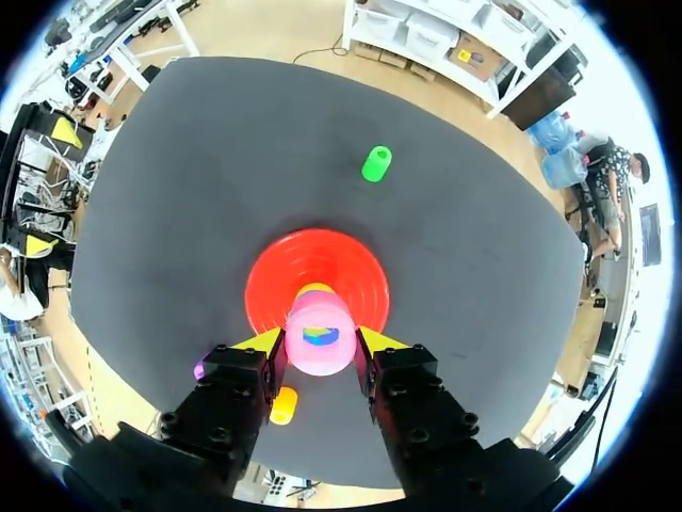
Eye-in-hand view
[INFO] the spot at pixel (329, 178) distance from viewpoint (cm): 28
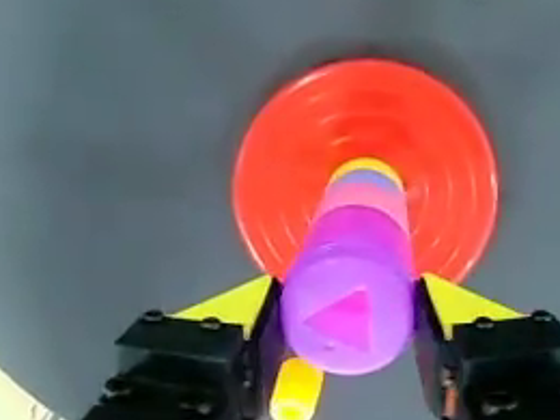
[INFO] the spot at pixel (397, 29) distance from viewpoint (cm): 27
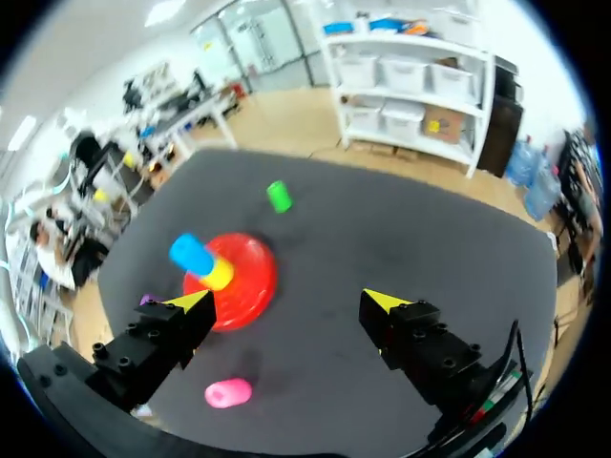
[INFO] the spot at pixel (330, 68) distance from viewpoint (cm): 109
